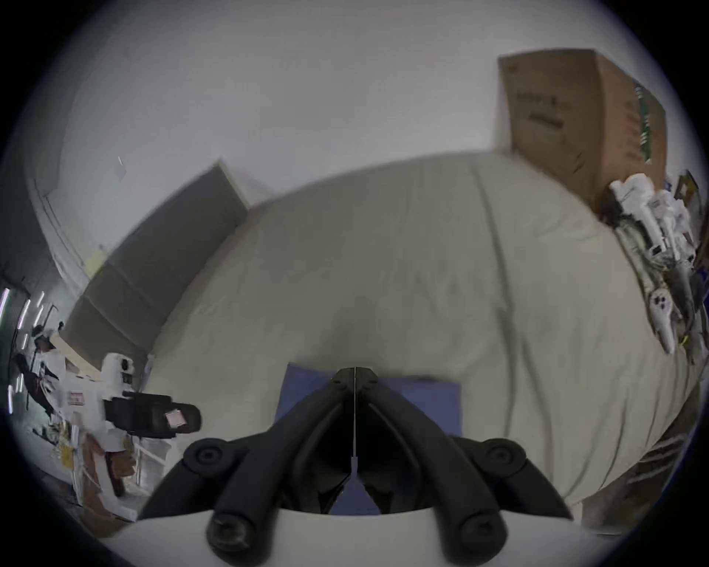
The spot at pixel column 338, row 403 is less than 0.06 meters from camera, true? nope
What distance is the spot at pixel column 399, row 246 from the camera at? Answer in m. Around 0.424 meters.
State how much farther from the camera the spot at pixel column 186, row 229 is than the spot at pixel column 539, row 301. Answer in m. by 0.473 meters
